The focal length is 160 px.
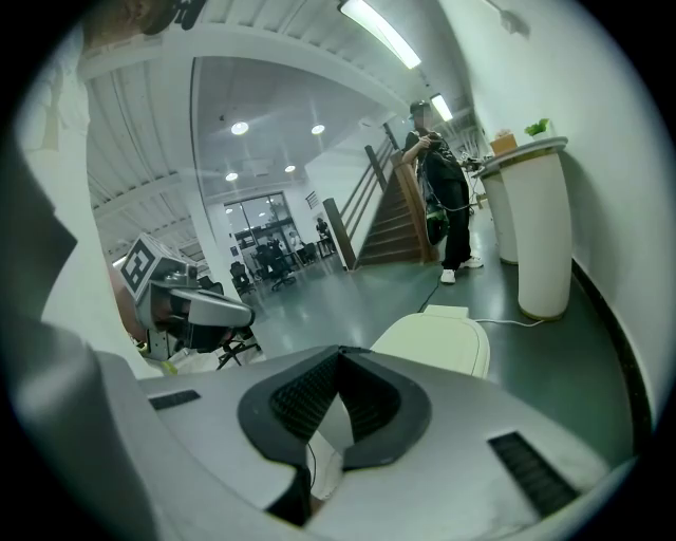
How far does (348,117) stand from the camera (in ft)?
14.812

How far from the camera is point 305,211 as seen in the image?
23.199 ft

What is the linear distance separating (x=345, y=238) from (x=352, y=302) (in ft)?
5.071

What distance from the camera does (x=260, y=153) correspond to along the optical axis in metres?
5.110

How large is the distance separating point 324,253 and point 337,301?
14.916 feet

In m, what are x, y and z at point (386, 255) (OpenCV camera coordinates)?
(0.771, -0.169, 2.445)

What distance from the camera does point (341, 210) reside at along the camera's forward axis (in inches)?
119.20

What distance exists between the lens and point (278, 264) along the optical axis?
3.832m

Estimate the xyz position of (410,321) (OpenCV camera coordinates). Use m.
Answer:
(0.179, 0.137, 0.358)

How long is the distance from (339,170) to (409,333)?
3.639 metres

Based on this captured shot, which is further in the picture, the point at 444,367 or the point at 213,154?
the point at 213,154

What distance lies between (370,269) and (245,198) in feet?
23.753

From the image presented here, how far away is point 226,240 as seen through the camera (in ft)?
21.617

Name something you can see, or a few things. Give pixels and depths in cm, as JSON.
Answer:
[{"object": "trash bin", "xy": [437, 340], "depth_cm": 26.3}]

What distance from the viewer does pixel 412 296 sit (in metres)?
1.248

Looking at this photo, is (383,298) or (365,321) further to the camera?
(383,298)

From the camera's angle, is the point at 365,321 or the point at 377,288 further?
the point at 377,288

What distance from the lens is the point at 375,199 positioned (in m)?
3.612
